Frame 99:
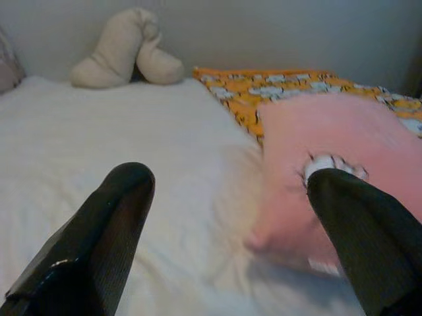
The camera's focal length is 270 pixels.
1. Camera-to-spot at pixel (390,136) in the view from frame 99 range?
15 in
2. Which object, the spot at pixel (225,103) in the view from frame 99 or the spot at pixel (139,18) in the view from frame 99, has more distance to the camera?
the spot at pixel (139,18) in the view from frame 99
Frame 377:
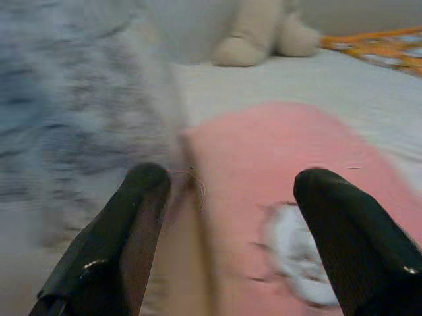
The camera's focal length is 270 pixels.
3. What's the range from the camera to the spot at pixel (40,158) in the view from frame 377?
6 in
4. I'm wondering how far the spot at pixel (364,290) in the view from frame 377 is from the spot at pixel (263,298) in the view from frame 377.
6 in
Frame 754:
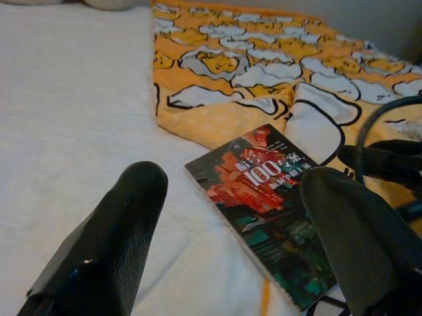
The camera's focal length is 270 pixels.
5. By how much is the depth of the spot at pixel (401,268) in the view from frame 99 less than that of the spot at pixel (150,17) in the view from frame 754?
33 in
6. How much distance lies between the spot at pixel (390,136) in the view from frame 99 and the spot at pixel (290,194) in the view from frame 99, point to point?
7 in
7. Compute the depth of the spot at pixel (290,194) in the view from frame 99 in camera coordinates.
13 in
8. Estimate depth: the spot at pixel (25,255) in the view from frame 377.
5 in
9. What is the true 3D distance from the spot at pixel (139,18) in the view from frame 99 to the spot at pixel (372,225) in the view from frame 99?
48 in
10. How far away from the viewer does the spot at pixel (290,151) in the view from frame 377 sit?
12 in
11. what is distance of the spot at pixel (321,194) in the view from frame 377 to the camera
3 in
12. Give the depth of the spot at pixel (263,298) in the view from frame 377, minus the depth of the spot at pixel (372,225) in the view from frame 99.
5 in
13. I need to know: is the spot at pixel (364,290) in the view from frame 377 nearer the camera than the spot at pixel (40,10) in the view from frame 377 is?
yes
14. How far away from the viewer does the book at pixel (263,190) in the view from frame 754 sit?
12 in
